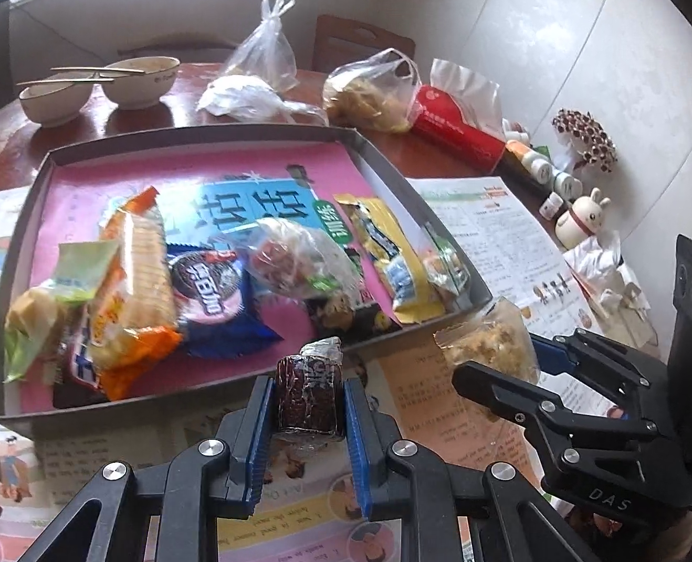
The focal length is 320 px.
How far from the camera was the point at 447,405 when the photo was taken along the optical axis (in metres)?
0.194

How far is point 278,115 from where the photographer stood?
322 mm

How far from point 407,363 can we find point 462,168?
0.377 meters

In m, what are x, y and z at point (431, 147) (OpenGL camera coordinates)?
(0.141, 0.214, -0.479)

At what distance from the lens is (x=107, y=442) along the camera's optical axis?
11.2cm

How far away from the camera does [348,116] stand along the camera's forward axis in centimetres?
42.0

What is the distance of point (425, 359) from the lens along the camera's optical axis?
21.2 cm

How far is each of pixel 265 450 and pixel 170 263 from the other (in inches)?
4.49

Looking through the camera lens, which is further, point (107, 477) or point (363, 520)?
point (363, 520)

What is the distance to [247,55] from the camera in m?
0.383

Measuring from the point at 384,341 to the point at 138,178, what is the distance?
0.743 ft

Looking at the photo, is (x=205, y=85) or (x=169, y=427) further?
(x=205, y=85)

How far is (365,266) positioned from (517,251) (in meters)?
0.239

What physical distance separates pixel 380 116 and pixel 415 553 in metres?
0.478

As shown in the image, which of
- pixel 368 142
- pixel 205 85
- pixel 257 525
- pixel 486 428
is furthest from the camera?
pixel 205 85

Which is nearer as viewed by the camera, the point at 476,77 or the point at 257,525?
the point at 257,525

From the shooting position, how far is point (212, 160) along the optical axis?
0.257m

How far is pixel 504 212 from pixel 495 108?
0.203 m

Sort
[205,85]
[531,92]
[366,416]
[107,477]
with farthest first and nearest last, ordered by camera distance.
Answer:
[531,92]
[205,85]
[366,416]
[107,477]

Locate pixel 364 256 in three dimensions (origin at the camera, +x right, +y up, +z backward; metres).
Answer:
(0.014, 0.018, -0.238)

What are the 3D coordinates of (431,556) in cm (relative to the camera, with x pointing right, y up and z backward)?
(1.8, -5.0, -4.3)

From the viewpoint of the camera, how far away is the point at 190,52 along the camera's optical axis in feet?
2.843

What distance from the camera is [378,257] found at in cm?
22.3
